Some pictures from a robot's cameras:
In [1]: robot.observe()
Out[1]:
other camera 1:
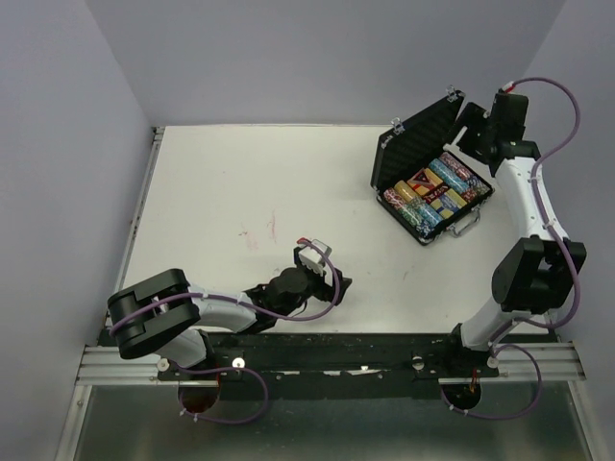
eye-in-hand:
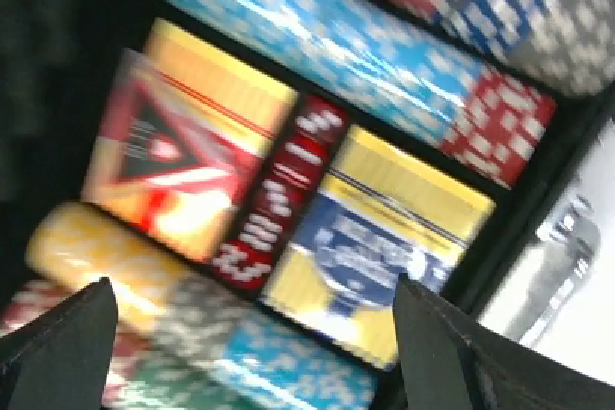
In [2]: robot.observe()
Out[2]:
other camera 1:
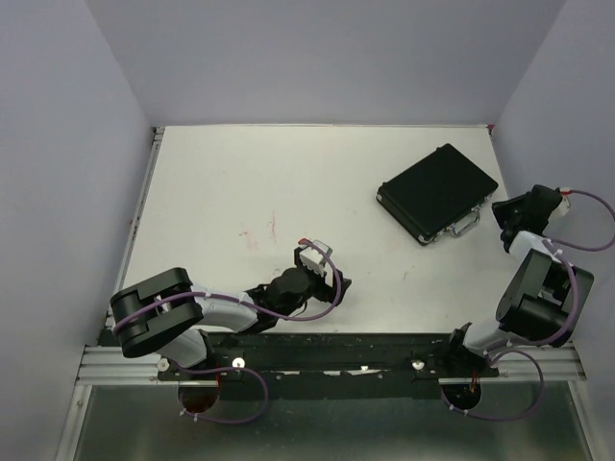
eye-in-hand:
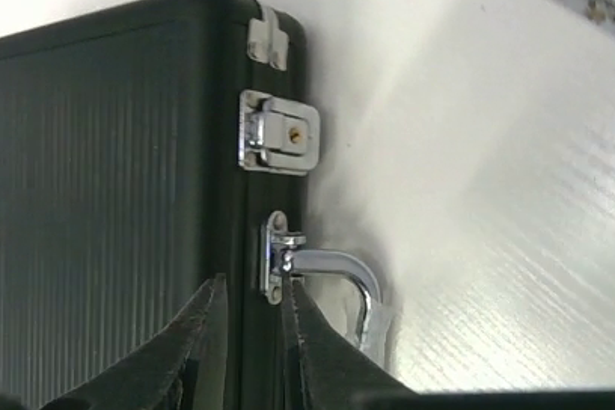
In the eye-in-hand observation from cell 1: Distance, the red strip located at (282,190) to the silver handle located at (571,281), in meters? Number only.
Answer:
0.139
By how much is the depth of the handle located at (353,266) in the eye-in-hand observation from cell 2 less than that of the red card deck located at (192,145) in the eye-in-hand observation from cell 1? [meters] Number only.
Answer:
0.048
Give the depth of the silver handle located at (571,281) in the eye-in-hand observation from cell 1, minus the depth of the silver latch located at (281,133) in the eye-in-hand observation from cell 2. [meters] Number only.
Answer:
0.056
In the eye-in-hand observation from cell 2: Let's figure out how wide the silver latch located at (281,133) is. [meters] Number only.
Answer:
0.027
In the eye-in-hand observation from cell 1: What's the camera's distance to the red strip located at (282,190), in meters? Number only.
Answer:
0.269
